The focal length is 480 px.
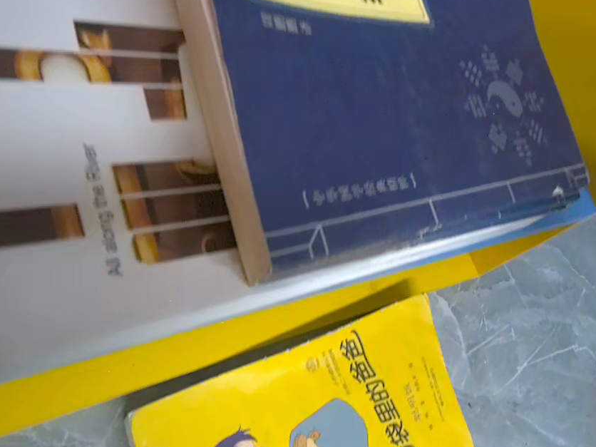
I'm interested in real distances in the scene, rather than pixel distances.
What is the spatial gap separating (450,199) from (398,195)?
0.025 meters

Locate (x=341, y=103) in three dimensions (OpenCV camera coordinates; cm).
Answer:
(1.7, -4.1, 17.2)

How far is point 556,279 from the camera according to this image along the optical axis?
1.580ft

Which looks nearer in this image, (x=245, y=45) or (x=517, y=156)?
(x=245, y=45)

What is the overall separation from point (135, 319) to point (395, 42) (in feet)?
0.439

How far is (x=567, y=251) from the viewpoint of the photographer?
20.05 inches

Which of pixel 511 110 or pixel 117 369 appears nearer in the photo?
pixel 511 110

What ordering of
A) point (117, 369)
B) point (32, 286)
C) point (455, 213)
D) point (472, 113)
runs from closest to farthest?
1. point (32, 286)
2. point (455, 213)
3. point (472, 113)
4. point (117, 369)

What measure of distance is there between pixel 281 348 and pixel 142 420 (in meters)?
0.090

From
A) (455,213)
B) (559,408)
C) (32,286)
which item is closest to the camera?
(32,286)

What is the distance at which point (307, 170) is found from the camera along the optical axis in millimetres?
157

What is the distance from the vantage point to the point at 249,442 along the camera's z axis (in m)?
0.297

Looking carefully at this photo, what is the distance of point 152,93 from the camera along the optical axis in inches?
7.12

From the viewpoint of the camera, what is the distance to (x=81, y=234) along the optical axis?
15.6cm

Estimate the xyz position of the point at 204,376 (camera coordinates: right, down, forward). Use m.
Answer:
(-0.052, 0.087, 0.317)

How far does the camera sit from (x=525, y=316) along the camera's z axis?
443 millimetres

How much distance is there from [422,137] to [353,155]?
35 mm

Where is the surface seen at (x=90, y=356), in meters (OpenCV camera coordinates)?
(-0.056, 0.035, 0.155)

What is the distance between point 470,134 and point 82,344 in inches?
6.06

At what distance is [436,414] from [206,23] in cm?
29.9

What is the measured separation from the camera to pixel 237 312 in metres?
0.174

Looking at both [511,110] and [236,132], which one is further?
[511,110]

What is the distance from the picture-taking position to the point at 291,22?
172 millimetres
